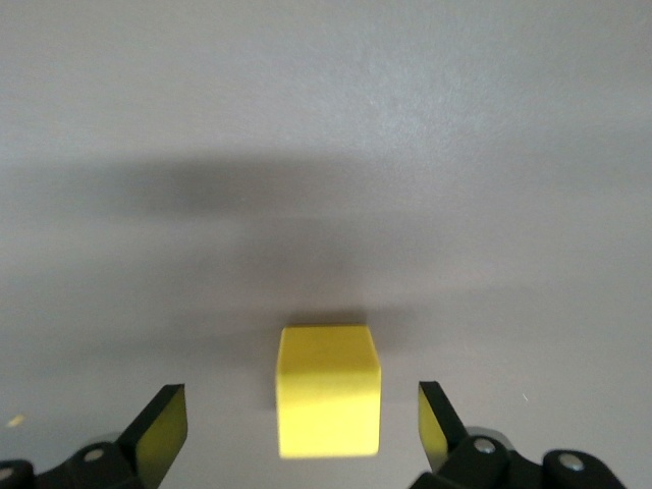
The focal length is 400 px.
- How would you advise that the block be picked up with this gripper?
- Grip it gently by opposite sides.
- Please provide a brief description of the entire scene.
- A single yellow block sits on a plain, slightly shiny grey surface. Two black gripper fingers with yellowish inner faces reach in from the lower left and lower right, on either side of the block. Soft shadows fall across the surface behind it, and a small yellowish speck is visible at the left.
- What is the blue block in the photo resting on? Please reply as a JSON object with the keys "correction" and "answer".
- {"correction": "The block is yellow, not blue.", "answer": "It is resting on a plain grey surface."}
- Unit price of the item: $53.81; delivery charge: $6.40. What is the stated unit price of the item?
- The stated unit price of the item is $53.81.
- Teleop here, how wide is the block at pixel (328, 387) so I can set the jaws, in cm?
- 4.9 cm
